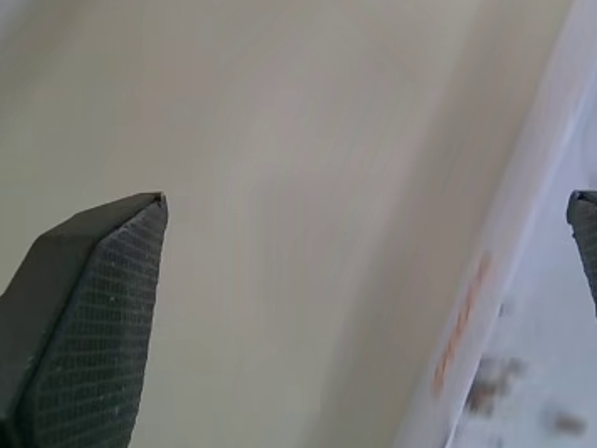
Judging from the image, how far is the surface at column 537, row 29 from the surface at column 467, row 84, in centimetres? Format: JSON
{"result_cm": 2.4}
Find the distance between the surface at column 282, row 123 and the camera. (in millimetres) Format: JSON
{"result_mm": 153}
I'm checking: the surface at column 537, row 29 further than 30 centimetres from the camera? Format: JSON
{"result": false}
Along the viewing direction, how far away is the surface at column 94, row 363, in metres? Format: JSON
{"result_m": 0.073}
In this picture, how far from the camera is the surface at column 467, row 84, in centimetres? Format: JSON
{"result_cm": 15.9}
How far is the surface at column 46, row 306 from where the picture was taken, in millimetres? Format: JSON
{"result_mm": 68}
